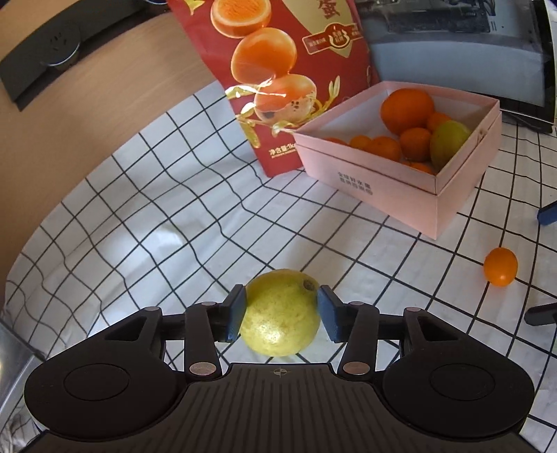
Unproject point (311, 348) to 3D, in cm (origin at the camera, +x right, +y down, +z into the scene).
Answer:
(2.5, 9.1, 18.4)

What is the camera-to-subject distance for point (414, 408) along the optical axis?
0.043m

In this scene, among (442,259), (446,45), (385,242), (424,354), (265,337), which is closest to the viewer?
(424,354)

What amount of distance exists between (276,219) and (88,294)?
0.261 meters

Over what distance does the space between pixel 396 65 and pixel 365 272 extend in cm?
36.9

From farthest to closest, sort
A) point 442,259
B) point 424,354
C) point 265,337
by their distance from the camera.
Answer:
point 442,259 > point 265,337 > point 424,354

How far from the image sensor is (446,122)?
219mm

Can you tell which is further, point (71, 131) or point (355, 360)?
point (71, 131)

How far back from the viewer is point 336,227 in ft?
0.862

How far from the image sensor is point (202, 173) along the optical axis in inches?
13.54

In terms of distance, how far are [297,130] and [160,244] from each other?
0.703ft

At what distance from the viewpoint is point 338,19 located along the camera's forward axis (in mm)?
270

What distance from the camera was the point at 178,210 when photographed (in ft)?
0.991

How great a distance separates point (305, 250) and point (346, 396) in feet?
0.684

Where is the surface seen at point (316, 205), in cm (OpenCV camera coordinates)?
(4.4, -2.9, 29.9)

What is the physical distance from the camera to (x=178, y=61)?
11.36 inches

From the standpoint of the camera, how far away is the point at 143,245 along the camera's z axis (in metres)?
0.275

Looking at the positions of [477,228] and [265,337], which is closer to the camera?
[265,337]

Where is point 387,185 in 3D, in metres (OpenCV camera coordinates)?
(0.095, -0.039, 0.213)

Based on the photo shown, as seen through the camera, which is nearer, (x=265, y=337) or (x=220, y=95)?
(x=265, y=337)

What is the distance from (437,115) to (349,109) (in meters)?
0.124

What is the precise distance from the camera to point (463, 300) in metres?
0.156

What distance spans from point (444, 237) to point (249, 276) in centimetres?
19.3
